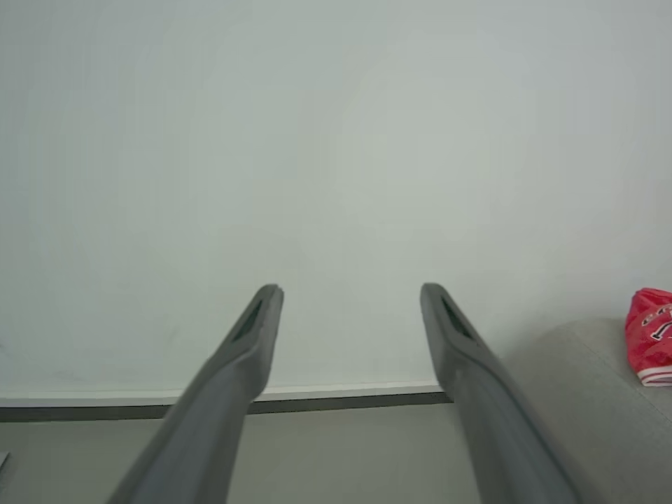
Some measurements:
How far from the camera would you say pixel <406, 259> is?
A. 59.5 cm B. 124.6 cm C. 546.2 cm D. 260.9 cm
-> A.
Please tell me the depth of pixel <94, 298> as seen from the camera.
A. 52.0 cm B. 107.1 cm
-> A.
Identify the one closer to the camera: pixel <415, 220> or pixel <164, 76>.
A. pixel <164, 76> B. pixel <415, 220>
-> A.
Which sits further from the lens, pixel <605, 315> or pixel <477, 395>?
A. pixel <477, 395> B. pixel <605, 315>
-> B.
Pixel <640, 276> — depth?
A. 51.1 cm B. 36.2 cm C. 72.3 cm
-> C.
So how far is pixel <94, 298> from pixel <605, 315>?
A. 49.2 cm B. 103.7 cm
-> B.
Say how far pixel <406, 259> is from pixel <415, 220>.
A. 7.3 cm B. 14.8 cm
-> A.
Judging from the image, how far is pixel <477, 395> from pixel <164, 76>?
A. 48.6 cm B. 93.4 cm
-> A.
